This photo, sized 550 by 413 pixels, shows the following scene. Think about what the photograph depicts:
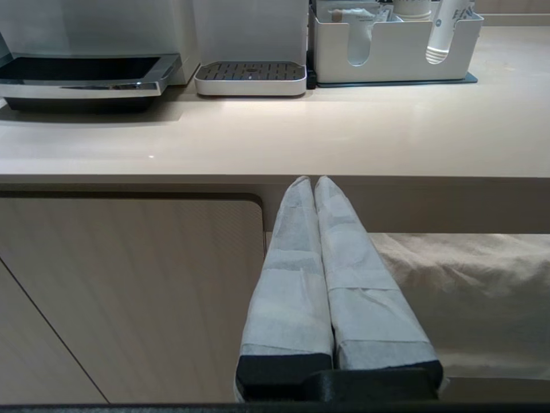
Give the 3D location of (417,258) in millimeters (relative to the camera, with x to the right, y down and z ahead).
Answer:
(293, 107, 762)

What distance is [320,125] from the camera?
0.552 metres

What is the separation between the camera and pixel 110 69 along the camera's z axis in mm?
596

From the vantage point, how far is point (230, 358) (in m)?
0.740

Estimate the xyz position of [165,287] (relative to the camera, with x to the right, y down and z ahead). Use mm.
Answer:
(-176, 130, 599)

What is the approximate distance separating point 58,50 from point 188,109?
0.807 ft

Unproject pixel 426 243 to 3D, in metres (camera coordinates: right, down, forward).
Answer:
(0.319, 0.078, 0.780)

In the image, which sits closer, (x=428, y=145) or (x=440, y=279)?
(x=428, y=145)

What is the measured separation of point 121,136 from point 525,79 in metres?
0.709

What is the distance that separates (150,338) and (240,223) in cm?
35.7

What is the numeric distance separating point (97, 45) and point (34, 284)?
40.2 centimetres

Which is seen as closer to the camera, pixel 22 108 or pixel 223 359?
pixel 22 108

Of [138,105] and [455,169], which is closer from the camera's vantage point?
[455,169]

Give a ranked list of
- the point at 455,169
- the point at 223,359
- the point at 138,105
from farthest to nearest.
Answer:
the point at 223,359
the point at 138,105
the point at 455,169

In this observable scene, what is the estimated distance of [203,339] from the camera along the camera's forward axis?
699 mm

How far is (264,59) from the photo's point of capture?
2.226 ft

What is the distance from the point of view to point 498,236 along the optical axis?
0.780 m

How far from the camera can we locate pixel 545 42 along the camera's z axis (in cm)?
84.6

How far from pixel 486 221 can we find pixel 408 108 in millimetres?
215

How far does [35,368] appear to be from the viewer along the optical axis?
801 mm

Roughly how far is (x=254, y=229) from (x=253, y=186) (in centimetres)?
6.5

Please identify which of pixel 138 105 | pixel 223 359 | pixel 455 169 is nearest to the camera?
pixel 455 169

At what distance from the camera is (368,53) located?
631 millimetres
